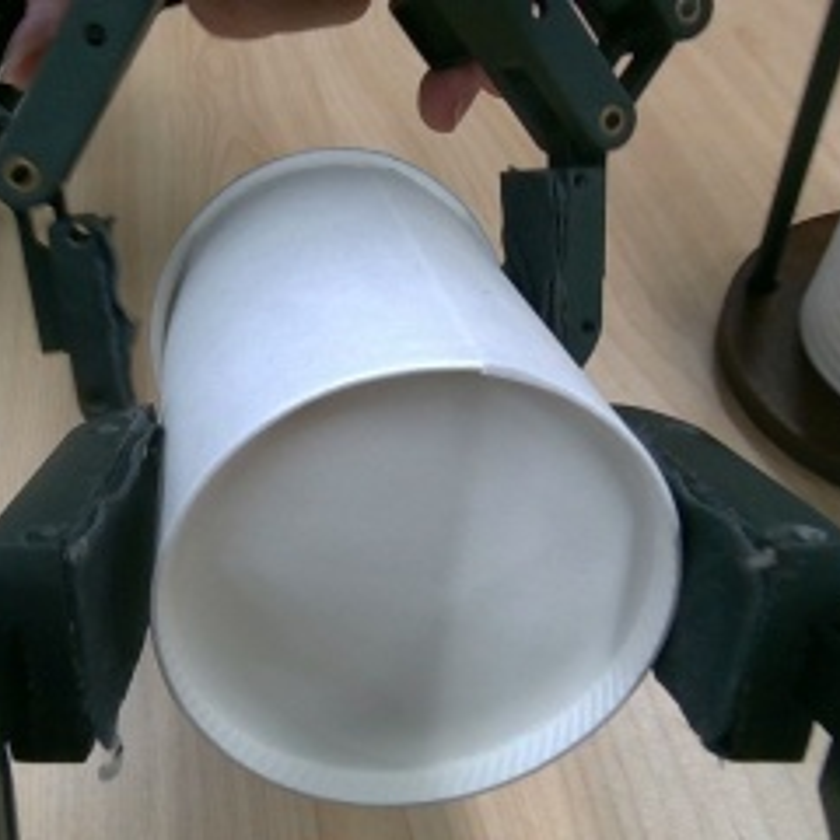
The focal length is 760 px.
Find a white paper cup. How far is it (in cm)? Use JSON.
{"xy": [418, 572], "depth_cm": 7.7}
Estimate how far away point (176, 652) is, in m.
0.08
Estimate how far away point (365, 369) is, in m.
0.07
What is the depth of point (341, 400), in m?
0.07
